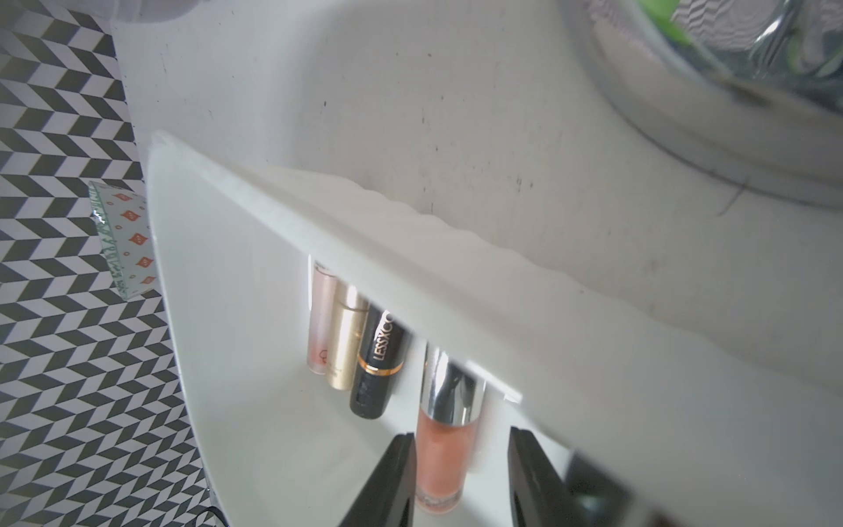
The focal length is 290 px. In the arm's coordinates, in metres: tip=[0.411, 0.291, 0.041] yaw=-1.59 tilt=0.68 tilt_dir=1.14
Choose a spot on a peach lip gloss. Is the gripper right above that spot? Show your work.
Peach lip gloss: pixel (439, 451)
Going straight down, the gripper lands at: (481, 419)
Offset right in the picture ≈ -0.012 m
Offset up in the picture ≈ -0.012 m
Picture right, in the arm's axes = (cos(yaw), sin(yaw)) = (cos(-1.59), sin(-1.59)) = (-0.019, -1.000)
Picture up, in the arm's axes = (-sin(yaw), cos(yaw)) = (1.000, -0.019)
Move = offset right * picture right + offset up * picture up = -0.012 * (-0.019, -1.000) + (-0.012) * (1.000, -0.019) = (-0.012, 0.012) m
Target = tip + move = (0.411, 0.291) + (-0.012, 0.012) = (0.399, 0.303) m
Distance to move = sqrt((-0.012)^2 + 0.012^2) = 0.017 m
Lined up (within 0.02 m)? 0.017 < 0.02, so yes
